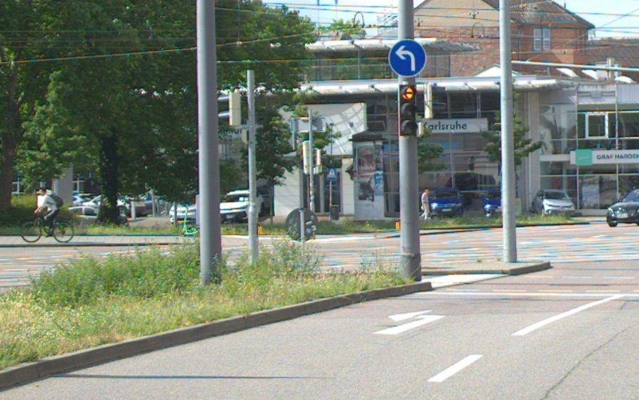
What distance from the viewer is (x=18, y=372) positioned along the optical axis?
18184 mm

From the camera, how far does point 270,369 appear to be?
1943 centimetres

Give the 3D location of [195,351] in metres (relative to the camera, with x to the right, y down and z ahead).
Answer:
(-1.10, 1.33, 21.85)

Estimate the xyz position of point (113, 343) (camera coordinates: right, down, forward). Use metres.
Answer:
(-1.78, 1.23, 21.29)

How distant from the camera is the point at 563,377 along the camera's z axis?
19090 mm

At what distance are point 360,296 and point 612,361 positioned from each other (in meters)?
9.95

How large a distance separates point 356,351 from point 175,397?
496 cm

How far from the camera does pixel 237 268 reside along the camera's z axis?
32844 millimetres

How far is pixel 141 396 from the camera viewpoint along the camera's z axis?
17228 millimetres

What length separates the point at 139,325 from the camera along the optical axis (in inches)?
901

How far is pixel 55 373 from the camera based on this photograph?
62.2 feet

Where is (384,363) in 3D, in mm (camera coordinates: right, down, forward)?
(544, 1351, 20389)

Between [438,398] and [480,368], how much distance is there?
245 centimetres

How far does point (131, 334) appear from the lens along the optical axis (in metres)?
21.8

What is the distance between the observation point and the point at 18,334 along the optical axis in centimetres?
2218
